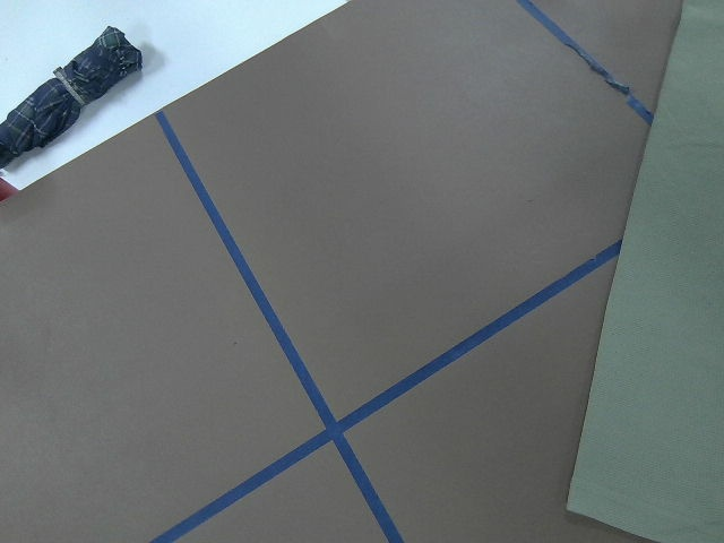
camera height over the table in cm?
44.5

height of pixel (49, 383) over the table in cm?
0.0

